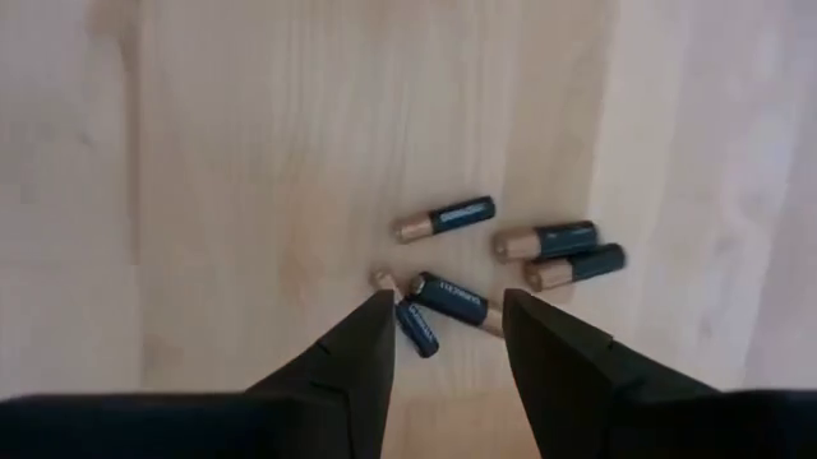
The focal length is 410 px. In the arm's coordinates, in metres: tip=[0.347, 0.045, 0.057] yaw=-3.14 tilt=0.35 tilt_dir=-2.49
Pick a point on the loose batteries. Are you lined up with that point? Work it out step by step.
Loose batteries: at (444, 218)
Going straight down, the gripper lands at: (393, 256)
Offset right in the picture ≈ 0.018 m
Offset up in the picture ≈ 0.016 m
Picture right, in the arm's axes = (cos(yaw), sin(yaw)) = (cos(-3.14), sin(-3.14)) = (-1.000, -0.002)
Picture up, in the arm's axes = (-sin(yaw), cos(yaw)) = (0.002, -1.000)
Move = offset right · picture right + offset up · picture up = 0.018 · (-1.000, -0.002) + 0.016 · (0.002, -1.000) = (-0.018, -0.016) m
New position = tip + move = (0.347, 0.045) + (-0.018, -0.016) = (0.329, 0.029) m
Length of the move = √((-0.018)² + (-0.016)²) = 0.024 m
Lined up (within 0.02 m)? 0.024 ≥ 0.02, so no
